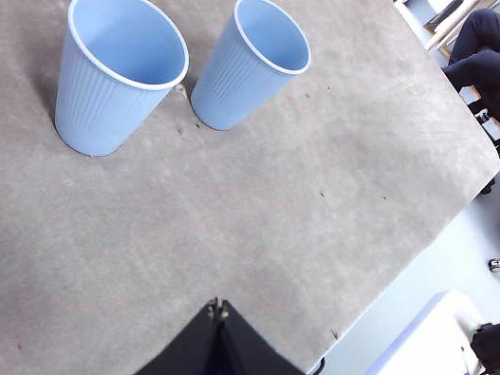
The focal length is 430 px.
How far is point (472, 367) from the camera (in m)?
0.541
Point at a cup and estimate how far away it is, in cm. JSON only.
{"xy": [125, 51], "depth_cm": 33.3}
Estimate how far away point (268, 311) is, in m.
0.386
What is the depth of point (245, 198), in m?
0.426
